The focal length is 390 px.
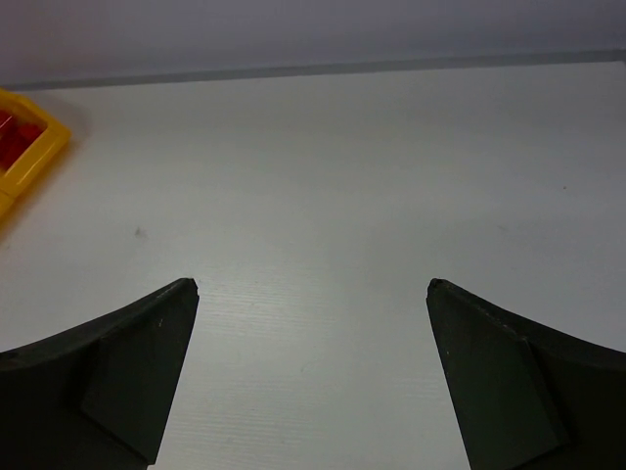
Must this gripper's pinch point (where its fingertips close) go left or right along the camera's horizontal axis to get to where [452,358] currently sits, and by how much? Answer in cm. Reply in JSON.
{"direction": "right", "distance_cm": 4.5}

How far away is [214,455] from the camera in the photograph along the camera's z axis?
374 mm

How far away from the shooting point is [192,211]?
0.49 meters

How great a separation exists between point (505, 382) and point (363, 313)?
0.33 m

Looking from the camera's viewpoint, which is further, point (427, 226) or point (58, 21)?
point (58, 21)

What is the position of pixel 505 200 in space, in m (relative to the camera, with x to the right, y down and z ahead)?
(0.224, -0.038, 0.438)

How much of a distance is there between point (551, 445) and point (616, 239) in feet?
1.42

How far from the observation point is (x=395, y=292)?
0.41 meters

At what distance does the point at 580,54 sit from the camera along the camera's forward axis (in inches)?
20.37

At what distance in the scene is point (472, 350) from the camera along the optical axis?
0.11 m

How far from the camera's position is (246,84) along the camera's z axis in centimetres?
57.2

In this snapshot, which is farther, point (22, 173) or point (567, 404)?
point (22, 173)

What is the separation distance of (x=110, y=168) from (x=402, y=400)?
1.587ft

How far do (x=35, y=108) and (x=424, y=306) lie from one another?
0.57 metres

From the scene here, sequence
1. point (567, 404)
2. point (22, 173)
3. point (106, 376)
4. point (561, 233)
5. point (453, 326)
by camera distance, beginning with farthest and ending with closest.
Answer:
point (22, 173)
point (561, 233)
point (453, 326)
point (106, 376)
point (567, 404)

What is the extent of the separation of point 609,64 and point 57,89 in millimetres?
823

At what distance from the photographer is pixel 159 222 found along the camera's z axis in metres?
0.49

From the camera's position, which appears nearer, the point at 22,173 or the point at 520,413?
the point at 520,413

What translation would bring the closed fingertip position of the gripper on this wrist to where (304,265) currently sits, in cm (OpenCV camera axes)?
(-0.6, 1.6, 29.3)

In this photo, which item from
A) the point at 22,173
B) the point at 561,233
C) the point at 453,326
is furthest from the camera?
the point at 22,173

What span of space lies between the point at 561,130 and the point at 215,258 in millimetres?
447

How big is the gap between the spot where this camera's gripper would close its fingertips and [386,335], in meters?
0.27

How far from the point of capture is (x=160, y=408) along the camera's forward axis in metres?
0.12

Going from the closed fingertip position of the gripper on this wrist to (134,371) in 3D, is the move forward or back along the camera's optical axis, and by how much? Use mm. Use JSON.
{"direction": "back", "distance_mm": 48}

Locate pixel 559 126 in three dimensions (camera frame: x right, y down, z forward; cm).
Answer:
(30.7, -13.1, 46.7)

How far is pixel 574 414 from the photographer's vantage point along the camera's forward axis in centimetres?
6.5

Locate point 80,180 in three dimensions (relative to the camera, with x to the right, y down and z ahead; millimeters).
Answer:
(-326, -75, 544)
